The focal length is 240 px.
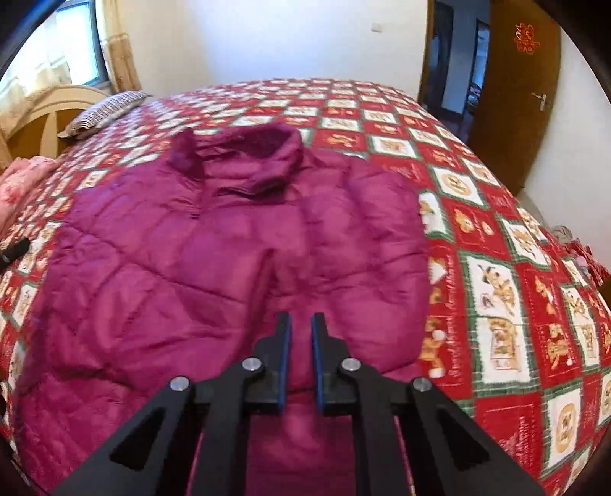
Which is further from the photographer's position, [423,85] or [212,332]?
[423,85]

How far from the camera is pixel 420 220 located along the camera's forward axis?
0.177 m

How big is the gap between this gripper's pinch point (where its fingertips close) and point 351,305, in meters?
0.037

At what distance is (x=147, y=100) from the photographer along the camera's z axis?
3.533ft

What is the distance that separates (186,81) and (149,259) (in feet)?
7.679

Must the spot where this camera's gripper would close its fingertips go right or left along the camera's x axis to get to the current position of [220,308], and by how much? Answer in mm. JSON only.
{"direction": "left", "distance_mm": 48}

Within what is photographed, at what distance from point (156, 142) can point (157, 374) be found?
54.4 cm

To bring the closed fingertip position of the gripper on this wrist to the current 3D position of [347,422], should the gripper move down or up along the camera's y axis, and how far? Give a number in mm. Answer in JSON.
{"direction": "down", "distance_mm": 56}

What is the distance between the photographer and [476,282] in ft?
0.584

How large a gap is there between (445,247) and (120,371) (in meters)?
0.302

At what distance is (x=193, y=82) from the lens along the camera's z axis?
60.90 inches

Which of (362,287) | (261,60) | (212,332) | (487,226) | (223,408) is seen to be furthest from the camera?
(261,60)

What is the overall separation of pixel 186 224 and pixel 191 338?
130 mm

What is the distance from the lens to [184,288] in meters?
0.148

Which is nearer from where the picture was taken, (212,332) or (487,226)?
(212,332)

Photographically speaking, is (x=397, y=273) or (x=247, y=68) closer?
(x=397, y=273)

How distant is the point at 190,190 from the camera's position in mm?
255

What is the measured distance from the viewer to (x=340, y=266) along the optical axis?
16.4 centimetres

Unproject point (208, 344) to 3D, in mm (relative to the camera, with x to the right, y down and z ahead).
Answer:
(-53, 49, 123)

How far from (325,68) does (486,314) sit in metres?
2.112

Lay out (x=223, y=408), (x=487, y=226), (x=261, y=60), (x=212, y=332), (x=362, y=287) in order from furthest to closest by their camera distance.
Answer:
(x=261, y=60)
(x=487, y=226)
(x=362, y=287)
(x=212, y=332)
(x=223, y=408)

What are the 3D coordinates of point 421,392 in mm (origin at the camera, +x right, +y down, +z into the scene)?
(40, 43, 60)

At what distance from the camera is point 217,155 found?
0.310m

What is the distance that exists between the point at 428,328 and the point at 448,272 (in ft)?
0.211

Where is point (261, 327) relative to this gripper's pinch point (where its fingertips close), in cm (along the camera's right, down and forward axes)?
(-2.5, 0.6, 1.5)

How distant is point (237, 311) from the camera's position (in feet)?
0.435

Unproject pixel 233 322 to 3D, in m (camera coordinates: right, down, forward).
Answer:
(-0.038, 0.037, 0.130)
